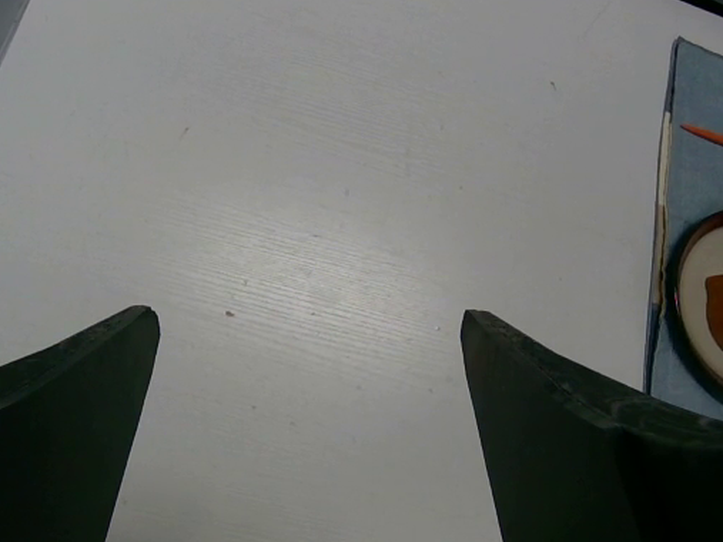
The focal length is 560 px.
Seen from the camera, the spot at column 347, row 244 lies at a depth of 50.5 centimetres.
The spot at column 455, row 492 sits 48.6 centimetres from the camera.
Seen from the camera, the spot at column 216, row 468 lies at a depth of 44.2 centimetres.
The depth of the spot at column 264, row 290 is 47.9 centimetres.
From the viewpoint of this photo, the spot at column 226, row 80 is 50.7 centimetres away.
